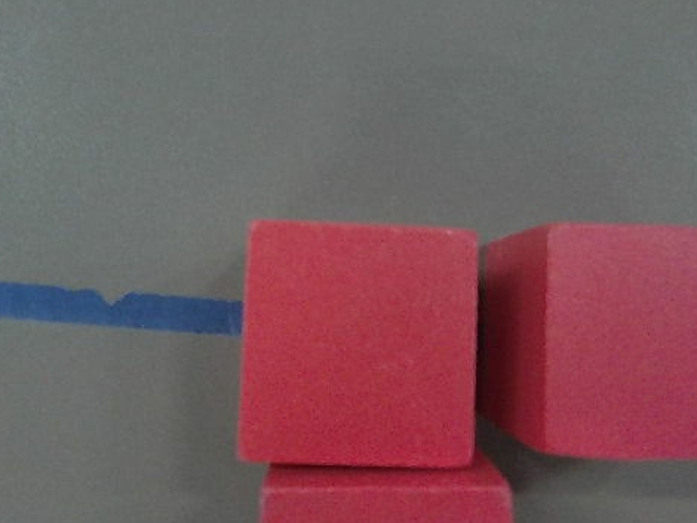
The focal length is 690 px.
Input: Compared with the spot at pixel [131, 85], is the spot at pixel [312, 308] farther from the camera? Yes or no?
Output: No
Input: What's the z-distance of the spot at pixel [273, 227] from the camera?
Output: 5.7 inches
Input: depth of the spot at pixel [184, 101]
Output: 7.7 inches
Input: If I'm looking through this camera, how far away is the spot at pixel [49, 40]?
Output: 7.6 inches
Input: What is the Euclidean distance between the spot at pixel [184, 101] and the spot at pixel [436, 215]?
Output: 3.1 inches
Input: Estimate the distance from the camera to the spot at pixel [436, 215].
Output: 7.8 inches
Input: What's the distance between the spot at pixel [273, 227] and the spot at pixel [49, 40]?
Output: 3.9 inches
